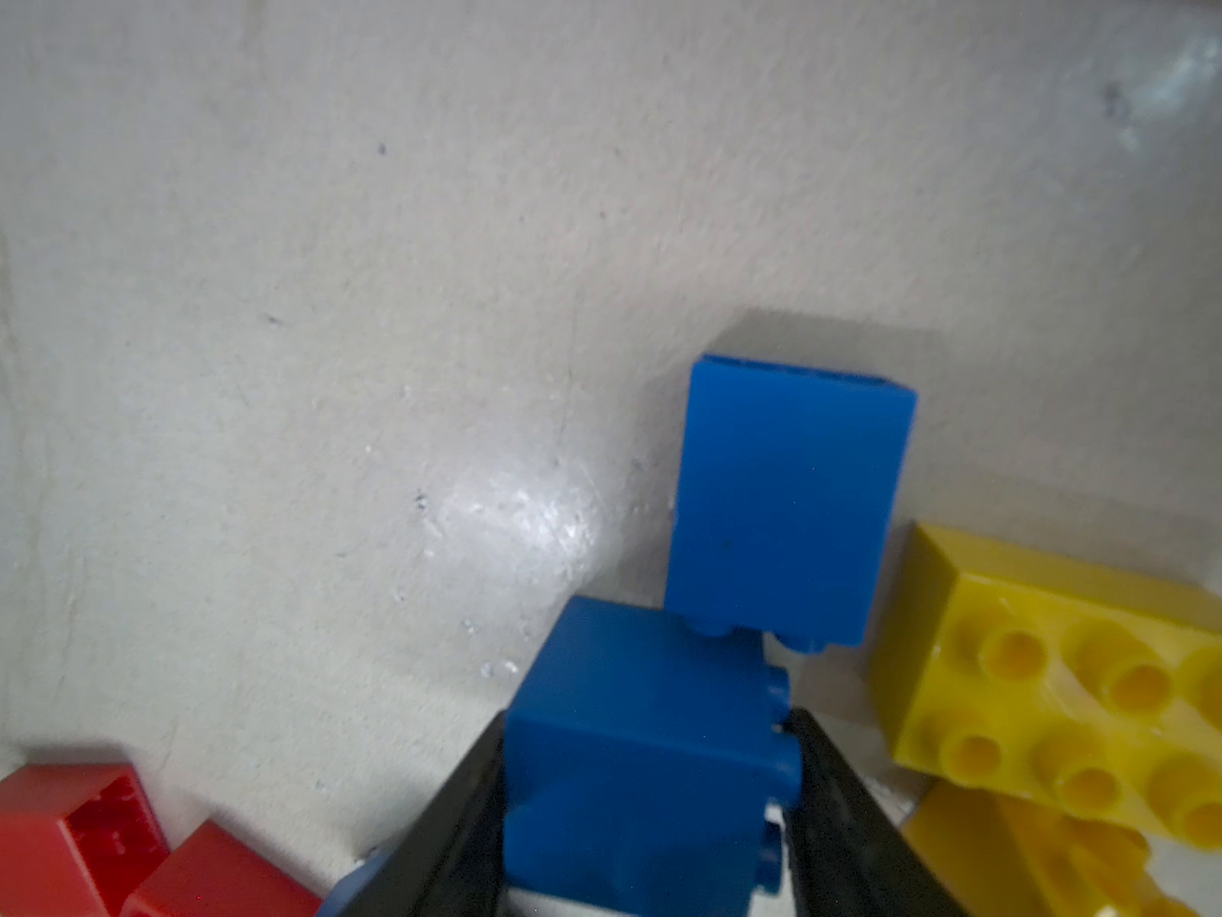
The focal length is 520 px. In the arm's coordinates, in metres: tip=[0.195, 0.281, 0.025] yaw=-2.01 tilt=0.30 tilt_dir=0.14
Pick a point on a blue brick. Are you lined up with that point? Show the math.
Blue brick: at (642, 793)
Spot straight below the gripper: (646, 746)
Gap right in the image ≈ 0.002 m
Gap up in the image ≈ 0.005 m (measured in the arm's xy plane; from this camera angle, the point appears below the landing spot)
Image right, in the arm's axes = (cos(yaw), sin(yaw)) = (cos(-2.01), sin(-2.01)) = (-0.425, -0.905)
Image up, in the arm's axes = (-sin(yaw), cos(yaw)) = (0.905, -0.425)
Move = gap right × image right + gap up × image up = 0.002 × (-0.425, -0.905) + 0.005 × (0.905, -0.425) = (0.004, -0.004) m
New position = tip + move = (0.195, 0.281) + (0.004, -0.004) = (0.199, 0.277) m
Distance to move = √(0.004² + (-0.004)²) = 0.006 m
Lined up (within 0.02 m)? 0.006 < 0.02, so yes
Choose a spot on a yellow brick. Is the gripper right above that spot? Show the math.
Yellow brick: at (1085, 682)
Spot straight below the gripper: (646, 746)
Gap right in the image ≈ 0.065 m
Gap up in the image ≈ 0.024 m
Image right, in the arm's axes = (cos(yaw), sin(yaw)) = (cos(-2.01), sin(-2.01)) = (-0.425, -0.905)
Image up, in the arm's axes = (-sin(yaw), cos(yaw)) = (0.905, -0.425)
Move = gap right × image right + gap up × image up = 0.065 × (-0.425, -0.905) + 0.024 × (0.905, -0.425) = (-0.006, -0.069) m
New position = tip + move = (0.195, 0.281) + (-0.006, -0.069) = (0.189, 0.212) m
Distance to move = √((-0.006)² + (-0.069)²) = 0.069 m
Lined up (within 0.02 m)? 0.069 ≥ 0.02, so no
